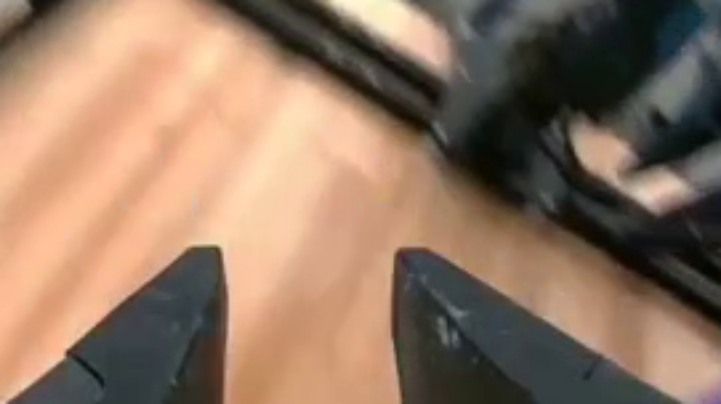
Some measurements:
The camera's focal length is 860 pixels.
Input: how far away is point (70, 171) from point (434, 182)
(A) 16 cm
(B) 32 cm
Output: B
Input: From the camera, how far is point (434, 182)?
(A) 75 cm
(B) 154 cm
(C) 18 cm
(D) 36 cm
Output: A
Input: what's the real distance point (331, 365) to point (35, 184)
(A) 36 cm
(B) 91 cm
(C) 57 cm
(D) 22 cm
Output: D
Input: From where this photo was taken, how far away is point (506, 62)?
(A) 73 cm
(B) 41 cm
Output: A
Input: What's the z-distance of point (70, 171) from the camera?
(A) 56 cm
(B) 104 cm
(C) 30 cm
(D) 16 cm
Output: A
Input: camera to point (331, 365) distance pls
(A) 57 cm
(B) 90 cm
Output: A
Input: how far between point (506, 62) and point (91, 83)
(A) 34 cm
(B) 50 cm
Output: A
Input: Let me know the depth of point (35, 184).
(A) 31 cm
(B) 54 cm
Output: B
